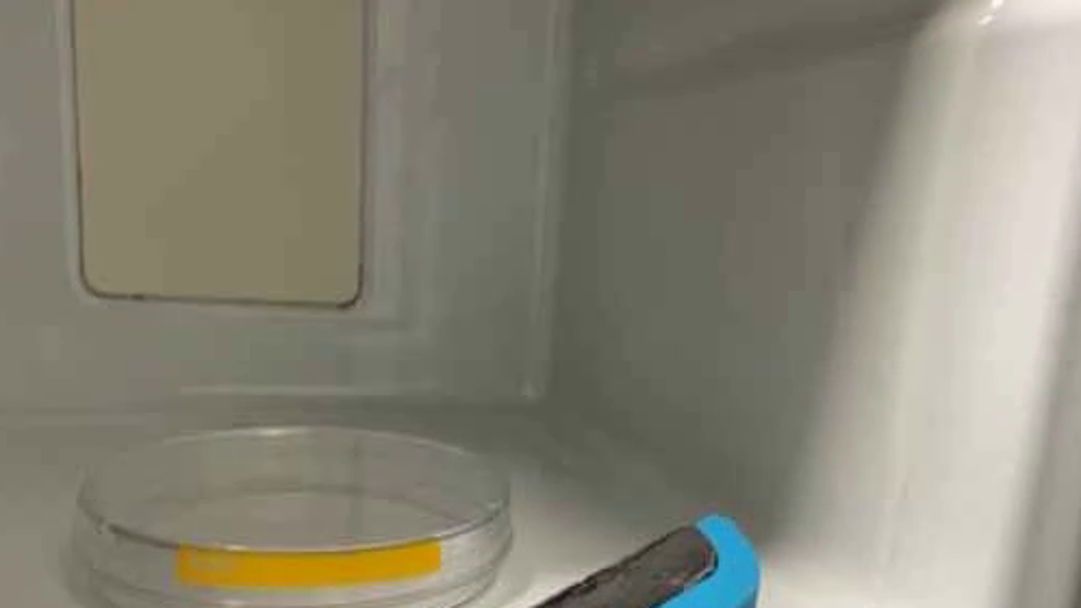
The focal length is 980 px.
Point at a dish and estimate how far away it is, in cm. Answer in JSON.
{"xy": [300, 600], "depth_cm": 17.4}
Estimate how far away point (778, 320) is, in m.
0.239
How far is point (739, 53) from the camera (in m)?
0.259
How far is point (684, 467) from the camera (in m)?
0.281
